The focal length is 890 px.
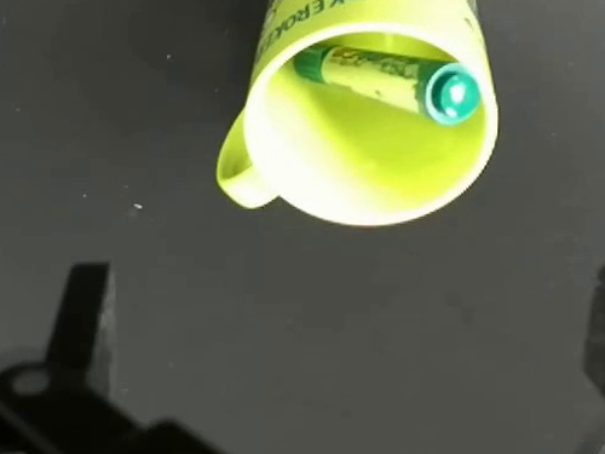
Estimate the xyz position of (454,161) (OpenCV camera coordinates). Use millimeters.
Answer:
(54, -24, 330)

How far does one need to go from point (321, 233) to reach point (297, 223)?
0.56 inches

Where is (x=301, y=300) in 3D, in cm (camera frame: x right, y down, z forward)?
(-0.2, 4.2, 51.5)

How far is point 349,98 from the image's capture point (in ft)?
1.262

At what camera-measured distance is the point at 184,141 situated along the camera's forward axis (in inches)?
17.41

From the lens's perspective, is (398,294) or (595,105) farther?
(398,294)

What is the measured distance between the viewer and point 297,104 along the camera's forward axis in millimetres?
369

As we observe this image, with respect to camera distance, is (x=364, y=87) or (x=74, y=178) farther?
(x=74, y=178)

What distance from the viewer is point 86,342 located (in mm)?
125

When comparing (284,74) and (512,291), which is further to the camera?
(512,291)

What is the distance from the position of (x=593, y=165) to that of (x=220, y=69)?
0.593ft

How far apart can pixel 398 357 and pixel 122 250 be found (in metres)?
0.176

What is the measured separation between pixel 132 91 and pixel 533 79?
18.4 centimetres

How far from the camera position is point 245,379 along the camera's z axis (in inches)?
22.32

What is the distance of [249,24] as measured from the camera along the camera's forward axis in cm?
39.6

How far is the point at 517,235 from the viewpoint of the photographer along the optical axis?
1.540 ft

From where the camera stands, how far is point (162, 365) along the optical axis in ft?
1.851

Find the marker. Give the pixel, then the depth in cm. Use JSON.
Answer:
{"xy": [385, 79], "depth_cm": 31.4}
